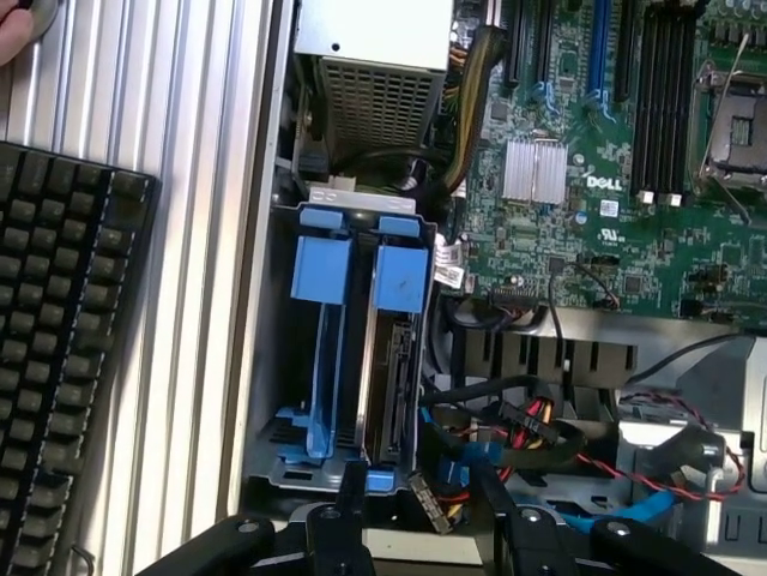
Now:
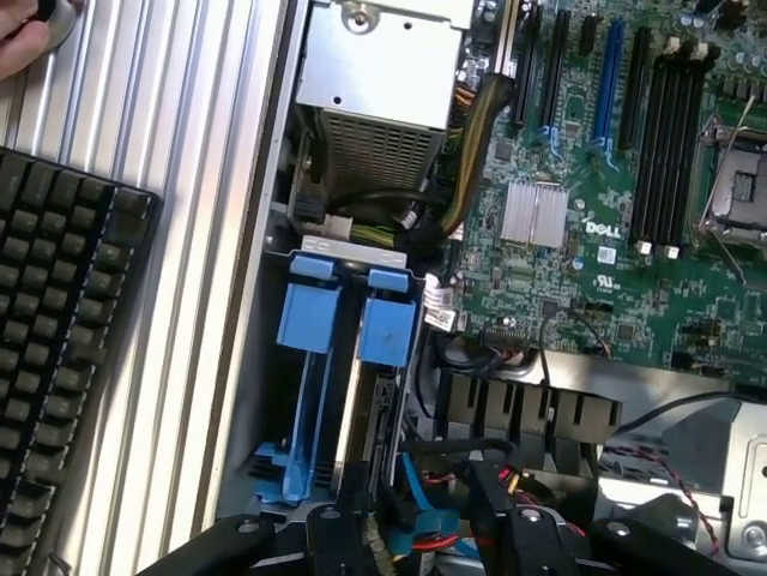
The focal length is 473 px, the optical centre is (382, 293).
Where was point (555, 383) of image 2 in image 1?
[567, 336]
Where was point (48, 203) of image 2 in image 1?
[45, 191]
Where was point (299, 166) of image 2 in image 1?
[300, 121]
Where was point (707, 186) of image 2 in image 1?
[705, 133]
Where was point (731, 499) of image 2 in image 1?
[752, 435]
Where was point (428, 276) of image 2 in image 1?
[434, 235]
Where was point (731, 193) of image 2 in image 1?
[729, 139]
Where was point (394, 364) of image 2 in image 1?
[411, 310]
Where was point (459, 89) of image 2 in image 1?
[453, 48]
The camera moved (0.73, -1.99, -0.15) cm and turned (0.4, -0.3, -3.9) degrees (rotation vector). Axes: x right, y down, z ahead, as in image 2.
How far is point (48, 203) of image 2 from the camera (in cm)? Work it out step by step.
In image 1: (45, 191)
Lens distortion: small
Corrected for the turn = (45, 191) rotated by (-0.4, 0.3, 3.9) degrees = (57, 172)
Disparity in y = 172 − 203 = -31 px
Pixels from centre = 172 − 293 = -121 px
Depth = (focal length × move down − pixels from centre × move ahead) / disparity = (473 × (-1.99) − (-121) × (-0.15)) / (-31) = (-941.27 − 18.15) / (-31) = -959.42 / (-31) = 30.9 cm
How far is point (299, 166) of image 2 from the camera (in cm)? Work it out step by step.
In image 1: (300, 121)
Lens distortion: small
Corrected for the turn = (300, 121) rotated by (-0.4, 0.3, 3.9) degrees = (314, 120)
Disparity in y = 120 − 166 = -46 px
Pixels from centre = 120 − 293 = -173 px
Depth = (focal length × move down − pixels from centre × move ahead) / disparity = (473 × (-1.99) − (-173) × (-0.15)) / (-46) = (-941.27 − 25.95) / (-46) = -967.22 / (-46) = 21.0 cm
